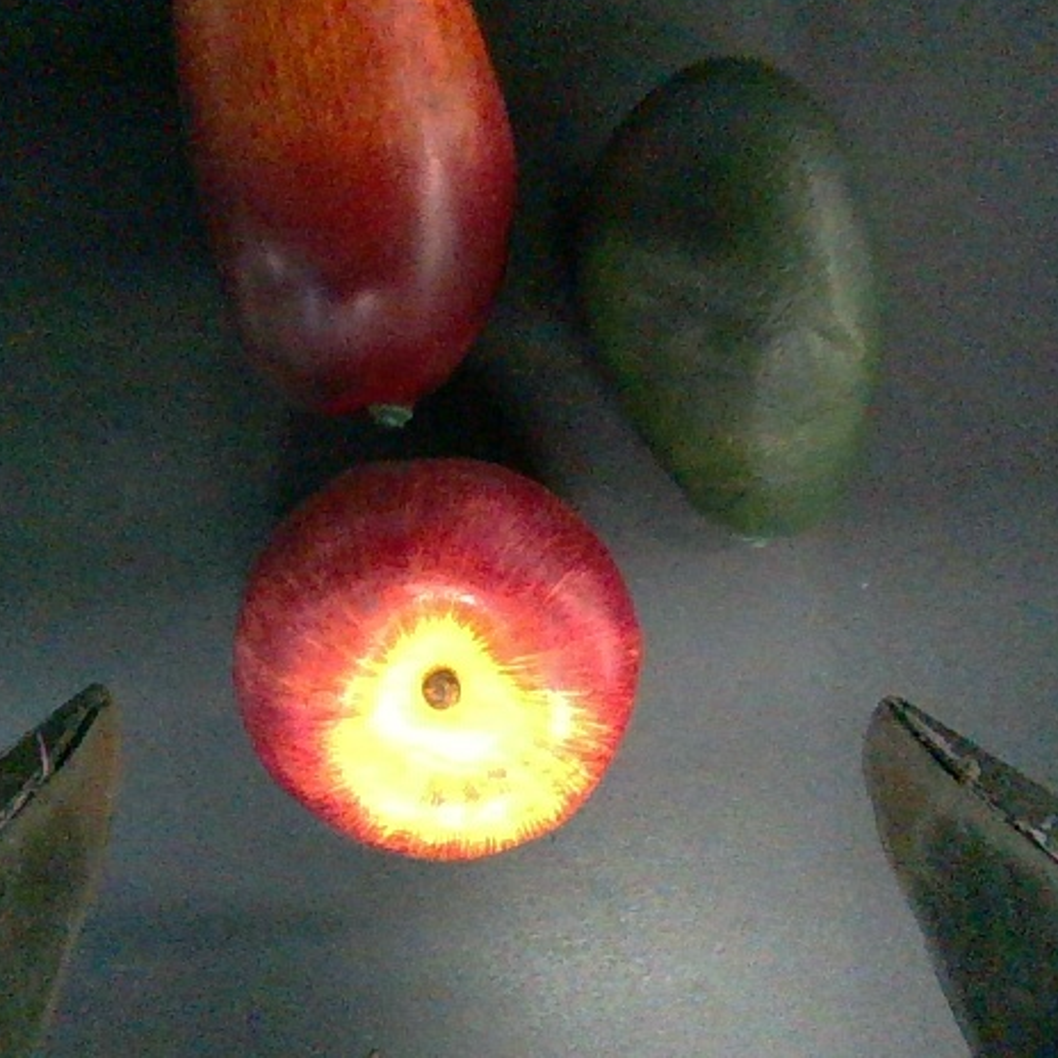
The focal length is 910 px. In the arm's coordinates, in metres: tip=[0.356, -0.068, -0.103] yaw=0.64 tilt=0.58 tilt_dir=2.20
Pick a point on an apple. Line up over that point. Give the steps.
Apple: at (438, 682)
Spot straight below the gripper: (458, 673)
Gap right in the picture ~ -0.003 m
Gap up in the picture ~ -0.001 m
Picture right, in the arm's axes = (cos(yaw), sin(yaw)) = (cos(0.64), sin(0.64)) = (0.802, 0.597)
Picture up, in the arm's axes = (-sin(yaw), cos(yaw)) = (-0.597, 0.802)
Move = gap right * picture right + gap up * picture up = -0.003 * (0.802, 0.597) + (-0.001) * (-0.597, 0.802) = (-0.002, -0.003) m
Goal = tip + move = (0.356, -0.068) + (-0.002, -0.003) = (0.354, -0.071) m
Distance to move = sqrt((-0.002)**2 + (-0.003)**2) = 0.004 m
Lined up before moving (within 0.02 m)? 0.004 < 0.02, so yes
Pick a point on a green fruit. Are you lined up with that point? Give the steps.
Green fruit: at (735, 283)
Spot straight below the gripper: (458, 673)
Gap right in the picture ~ 0.049 m
Gap up in the picture ~ 0.069 m
Picture right, in the arm's axes = (cos(yaw), sin(yaw)) = (cos(0.64), sin(0.64)) = (0.802, 0.597)
Picture up, in the arm's axes = (-sin(yaw), cos(yaw)) = (-0.597, 0.802)
Move = gap right * picture right + gap up * picture up = 0.049 * (0.802, 0.597) + 0.069 * (-0.597, 0.802) = (-0.002, 0.085) m
Goal = tip + move = (0.356, -0.068) + (-0.002, 0.085) = (0.354, 0.017) m
Distance to move = sqrt((-0.002)**2 + 0.085**2) = 0.085 m
Lined up (within 0.02 m)? 0.085 >= 0.02, so no
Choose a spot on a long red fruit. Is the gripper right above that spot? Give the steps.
Long red fruit: at (347, 169)
Spot straight below the gripper: (458, 673)
Gap right in the picture ~ -0.021 m
Gap up in the picture ~ 0.086 m
Picture right, in the arm's axes = (cos(yaw), sin(yaw)) = (cos(0.64), sin(0.64)) = (0.802, 0.597)
Picture up, in the arm's axes = (-sin(yaw), cos(yaw)) = (-0.597, 0.802)
Move = gap right * picture right + gap up * picture up = -0.021 * (0.802, 0.597) + 0.086 * (-0.597, 0.802) = (-0.068, 0.056) m
Goal = tip + move = (0.356, -0.068) + (-0.068, 0.056) = (0.288, -0.012) m
Distance to move = sqrt((-0.068)**2 + 0.056**2) = 0.088 m
Lined up (within 0.02 m)? 0.088 >= 0.02, so no
